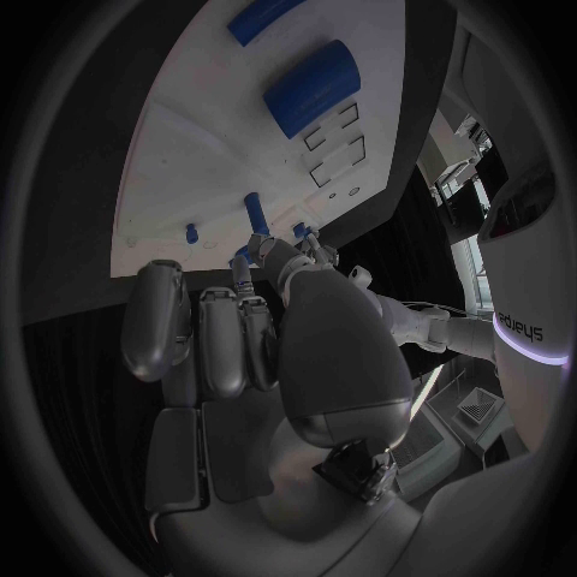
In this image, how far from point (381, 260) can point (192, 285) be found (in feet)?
4.852

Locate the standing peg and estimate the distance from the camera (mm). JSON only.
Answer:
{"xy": [253, 215], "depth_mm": 162}

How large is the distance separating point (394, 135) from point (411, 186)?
4.635ft

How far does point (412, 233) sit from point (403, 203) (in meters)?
0.229

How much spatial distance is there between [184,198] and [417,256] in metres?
1.668

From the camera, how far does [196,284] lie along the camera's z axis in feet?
1.207

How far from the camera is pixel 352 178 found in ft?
0.732

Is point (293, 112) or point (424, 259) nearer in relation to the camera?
point (293, 112)

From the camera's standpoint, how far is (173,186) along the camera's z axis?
10.4 cm

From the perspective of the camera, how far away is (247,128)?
10.4 cm

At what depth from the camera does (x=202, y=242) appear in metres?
0.218

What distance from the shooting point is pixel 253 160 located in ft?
0.450

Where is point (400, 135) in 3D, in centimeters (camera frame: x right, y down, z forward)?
(16.9, -17.7, 15.7)

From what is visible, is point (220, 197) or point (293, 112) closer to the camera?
point (293, 112)

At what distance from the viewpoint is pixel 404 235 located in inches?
46.22

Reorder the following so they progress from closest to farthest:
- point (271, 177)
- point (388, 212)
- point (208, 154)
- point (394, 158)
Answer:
1. point (208, 154)
2. point (271, 177)
3. point (394, 158)
4. point (388, 212)

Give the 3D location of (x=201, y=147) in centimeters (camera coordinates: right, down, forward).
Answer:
(-5.9, -8.1, 9.0)

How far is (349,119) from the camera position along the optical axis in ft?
0.368
